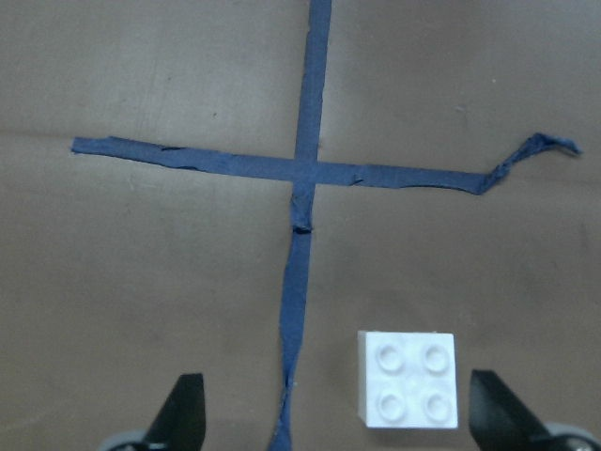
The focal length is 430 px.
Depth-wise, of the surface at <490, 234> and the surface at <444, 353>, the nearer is the surface at <444, 353>.
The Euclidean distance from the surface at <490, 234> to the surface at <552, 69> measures 88mm.
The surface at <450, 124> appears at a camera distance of 198mm.
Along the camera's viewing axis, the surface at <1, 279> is 181mm out.
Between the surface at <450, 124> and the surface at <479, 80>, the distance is 27mm.
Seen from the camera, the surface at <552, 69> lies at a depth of 205mm.
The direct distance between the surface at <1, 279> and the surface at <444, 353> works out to 181mm.
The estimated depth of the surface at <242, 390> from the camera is 172mm.
